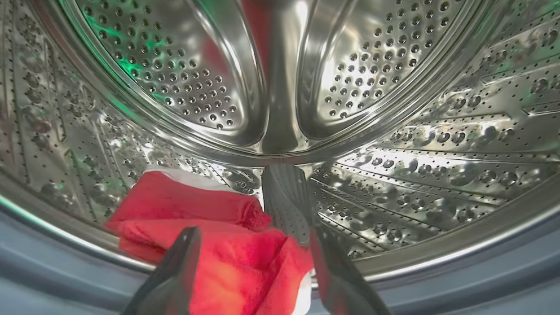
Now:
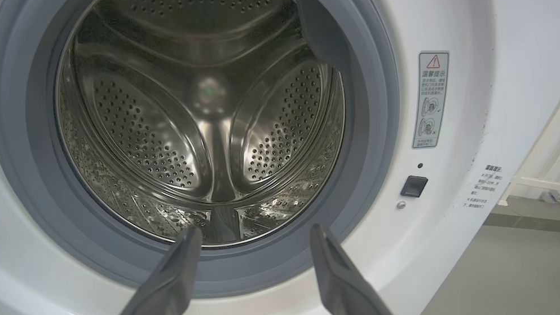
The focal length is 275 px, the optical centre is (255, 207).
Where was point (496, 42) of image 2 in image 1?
out of view
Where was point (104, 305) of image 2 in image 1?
out of view
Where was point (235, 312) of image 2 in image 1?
out of view
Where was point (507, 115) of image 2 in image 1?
out of view
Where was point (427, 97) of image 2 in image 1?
out of view
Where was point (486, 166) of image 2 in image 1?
out of view
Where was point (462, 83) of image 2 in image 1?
out of view
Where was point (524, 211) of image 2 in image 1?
out of view
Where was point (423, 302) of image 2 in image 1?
out of view
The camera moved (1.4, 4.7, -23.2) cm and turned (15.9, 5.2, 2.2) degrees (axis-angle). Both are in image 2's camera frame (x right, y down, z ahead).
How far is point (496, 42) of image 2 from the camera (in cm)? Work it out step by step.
Same point in image 1: out of view, so can't triangulate
Depth by eye ~ 18.7 cm
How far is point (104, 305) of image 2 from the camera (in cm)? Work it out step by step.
Same point in image 1: out of view, so can't triangulate
Depth by eye ~ 30.6 cm
